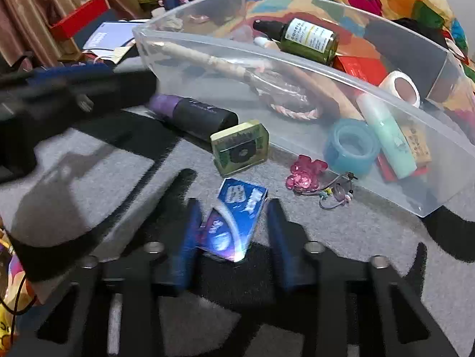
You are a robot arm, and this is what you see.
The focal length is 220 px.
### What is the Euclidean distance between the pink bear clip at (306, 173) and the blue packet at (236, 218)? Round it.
5 centimeters

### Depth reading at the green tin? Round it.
14 centimeters

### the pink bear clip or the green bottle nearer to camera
the pink bear clip

